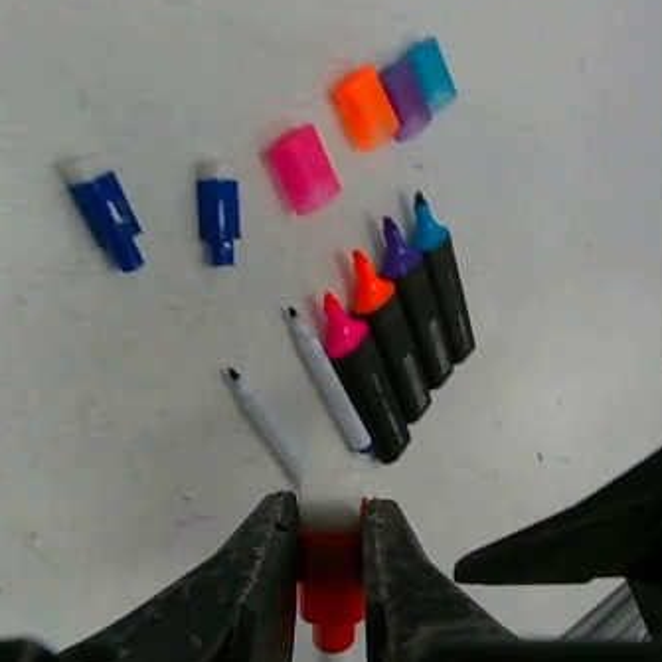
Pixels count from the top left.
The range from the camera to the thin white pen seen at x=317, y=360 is 355 millimeters.
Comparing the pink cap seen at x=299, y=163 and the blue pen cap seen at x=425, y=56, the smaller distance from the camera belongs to the pink cap.
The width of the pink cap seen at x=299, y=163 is 24 millimeters.
